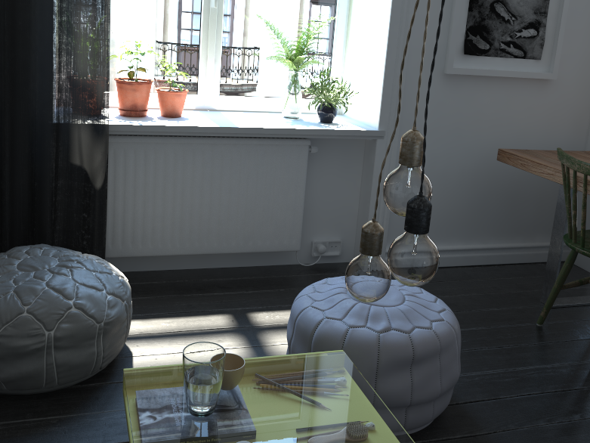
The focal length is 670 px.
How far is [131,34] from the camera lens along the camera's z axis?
334 centimetres

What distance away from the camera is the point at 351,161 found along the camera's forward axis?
354 cm

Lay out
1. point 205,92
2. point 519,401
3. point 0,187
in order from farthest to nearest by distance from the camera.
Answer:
point 205,92, point 0,187, point 519,401

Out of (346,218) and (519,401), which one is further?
(346,218)

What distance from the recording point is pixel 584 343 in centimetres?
300

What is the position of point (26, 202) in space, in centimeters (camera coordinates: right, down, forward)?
(-116, -8, 287)

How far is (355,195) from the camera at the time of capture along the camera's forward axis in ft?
11.8

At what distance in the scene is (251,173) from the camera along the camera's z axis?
329 cm

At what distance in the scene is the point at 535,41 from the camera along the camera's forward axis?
11.6 feet

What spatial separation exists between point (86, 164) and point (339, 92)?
133 cm

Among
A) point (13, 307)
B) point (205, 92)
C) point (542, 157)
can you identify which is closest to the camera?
point (13, 307)

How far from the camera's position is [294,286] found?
3.34m

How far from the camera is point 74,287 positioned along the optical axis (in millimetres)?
2281

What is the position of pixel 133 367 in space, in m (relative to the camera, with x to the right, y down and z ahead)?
(-0.60, 0.53, 2.50)

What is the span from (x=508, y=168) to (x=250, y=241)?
4.98 feet

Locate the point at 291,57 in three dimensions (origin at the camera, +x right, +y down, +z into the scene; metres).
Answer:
(-0.02, -0.86, 3.43)

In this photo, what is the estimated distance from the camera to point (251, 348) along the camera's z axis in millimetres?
2702

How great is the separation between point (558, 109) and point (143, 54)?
2293 mm

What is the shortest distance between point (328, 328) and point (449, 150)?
1.75 metres

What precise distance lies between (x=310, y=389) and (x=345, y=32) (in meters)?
7.35

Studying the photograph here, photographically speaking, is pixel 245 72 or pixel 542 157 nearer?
pixel 542 157

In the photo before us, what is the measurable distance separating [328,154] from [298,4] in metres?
0.85

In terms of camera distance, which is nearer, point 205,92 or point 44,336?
point 44,336
